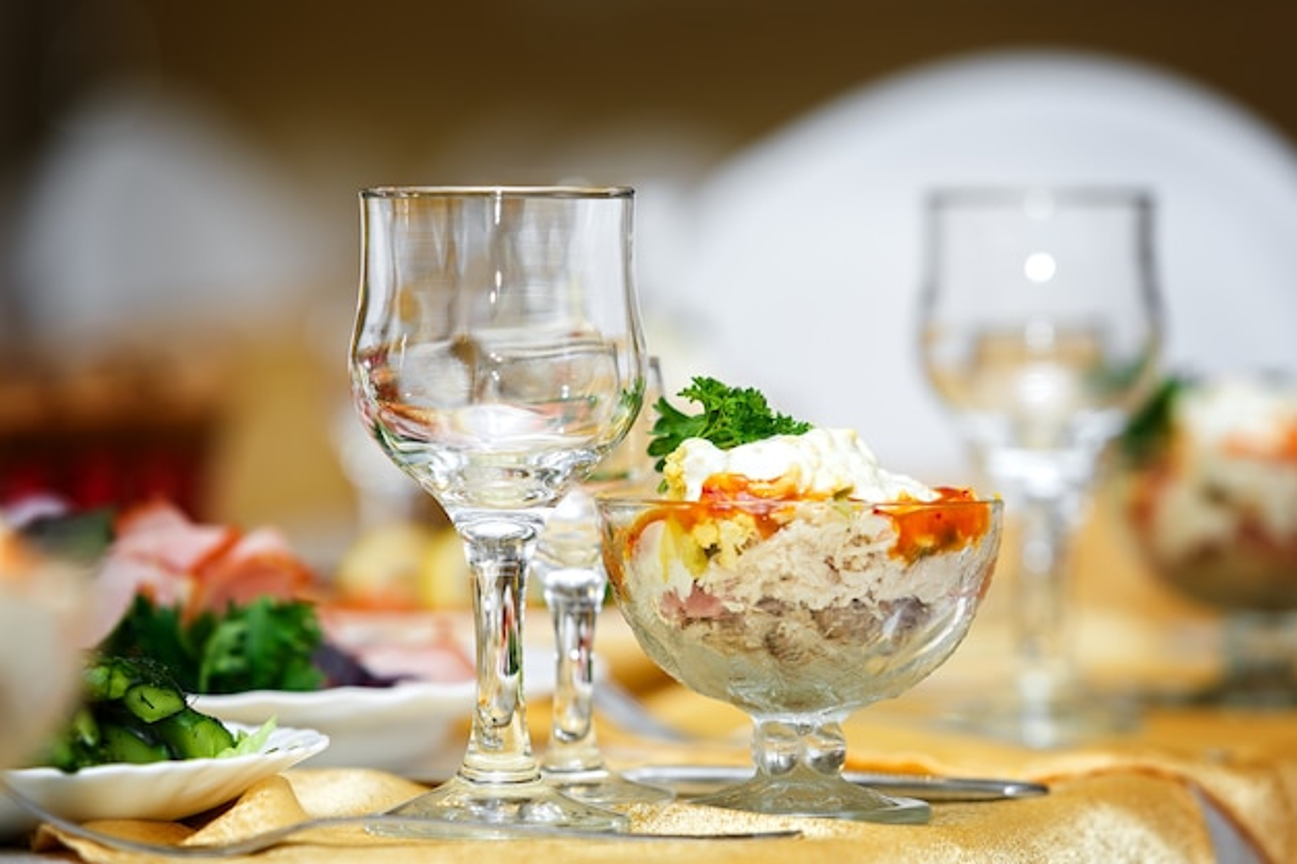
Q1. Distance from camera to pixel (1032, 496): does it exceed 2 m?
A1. No

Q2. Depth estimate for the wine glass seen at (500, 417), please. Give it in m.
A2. About 0.861 m

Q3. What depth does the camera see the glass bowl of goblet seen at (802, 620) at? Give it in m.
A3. About 0.858 m

